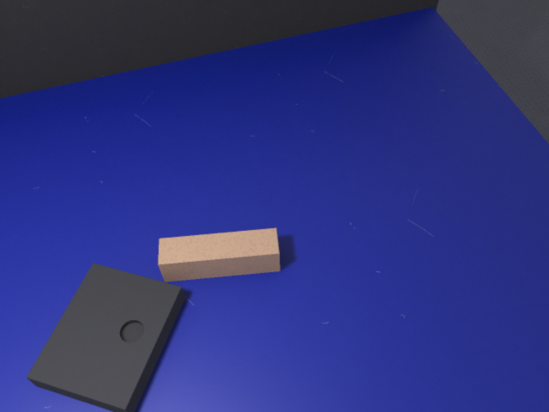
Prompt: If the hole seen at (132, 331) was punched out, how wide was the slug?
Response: 0.029 meters

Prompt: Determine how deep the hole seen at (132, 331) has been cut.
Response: 0.008 meters

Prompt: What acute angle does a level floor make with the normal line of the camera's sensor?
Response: 53°

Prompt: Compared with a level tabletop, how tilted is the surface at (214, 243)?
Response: 0°

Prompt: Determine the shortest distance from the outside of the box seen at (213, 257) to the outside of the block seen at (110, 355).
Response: 0.013 meters

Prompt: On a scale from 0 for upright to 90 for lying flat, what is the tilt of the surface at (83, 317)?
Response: 90°

